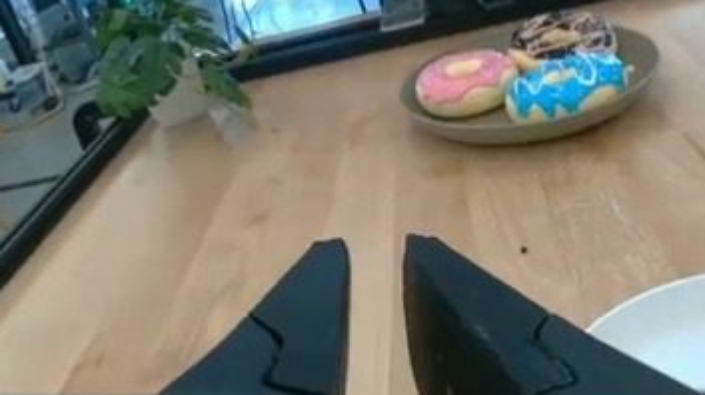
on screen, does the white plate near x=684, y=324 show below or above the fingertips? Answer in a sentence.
In the picture, the white plate near x=684, y=324 is below the fingertips.
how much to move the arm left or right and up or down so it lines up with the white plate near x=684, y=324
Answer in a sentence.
It needs 14.4 centimetres to the right and 10.6 centimetres down.
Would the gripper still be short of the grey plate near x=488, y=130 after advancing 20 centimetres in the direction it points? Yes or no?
yes
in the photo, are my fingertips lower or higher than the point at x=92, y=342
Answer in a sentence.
In the photo, the fingertips appear higher than the point at x=92, y=342.
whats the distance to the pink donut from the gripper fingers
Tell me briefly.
40.3 centimetres from the fingertips.
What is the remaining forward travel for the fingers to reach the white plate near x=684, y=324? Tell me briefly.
Roughly 12.6 centimetres.
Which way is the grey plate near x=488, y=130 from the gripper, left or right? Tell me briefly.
Going by the photo, right.
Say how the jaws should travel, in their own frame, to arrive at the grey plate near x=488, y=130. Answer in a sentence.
Measured from the fingertips in the gripper's frame, the grey plate near x=488, y=130 lies 11.1 centimetres to the right, 8.9 centimetres down and 32.0 centimetres forward.
